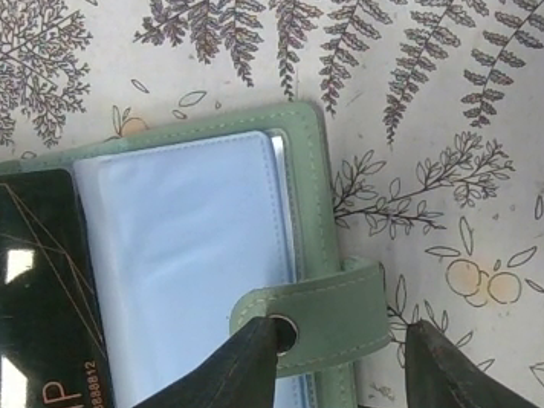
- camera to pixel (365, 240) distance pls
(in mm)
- 175 mm
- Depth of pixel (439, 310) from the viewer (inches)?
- 6.6 in
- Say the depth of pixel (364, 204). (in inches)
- 6.9 in
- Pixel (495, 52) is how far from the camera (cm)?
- 16.0 cm
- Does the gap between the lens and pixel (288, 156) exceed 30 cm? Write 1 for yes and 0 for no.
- 0
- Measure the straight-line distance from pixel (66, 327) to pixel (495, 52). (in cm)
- 14.1 cm
